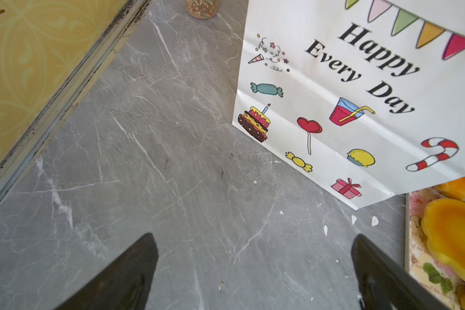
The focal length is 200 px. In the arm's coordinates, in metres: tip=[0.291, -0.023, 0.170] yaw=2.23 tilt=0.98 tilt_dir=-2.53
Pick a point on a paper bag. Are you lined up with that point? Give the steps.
Paper bag: at (386, 88)
Spot straight below the gripper: (241, 249)
Offset right in the picture ~ 0.097 m
Offset up in the picture ~ 0.091 m
Picture right, in the arm's axes = (cos(yaw), sin(yaw)) = (cos(2.23), sin(2.23)) = (-0.612, 0.790)
Picture up, in the arm's axes = (-sin(yaw), cos(yaw)) = (-0.790, -0.612)
Move = offset right * picture right + offset up * picture up = 0.097 * (-0.612, 0.790) + 0.091 * (-0.790, -0.612) = (-0.131, 0.021) m
Goal = tip + move = (0.291, -0.023) + (-0.131, 0.021) = (0.160, -0.002) m
Length of the move = sqrt((-0.131)**2 + 0.021**2) = 0.133 m
Lined up (within 0.02 m)? 0.133 >= 0.02, so no
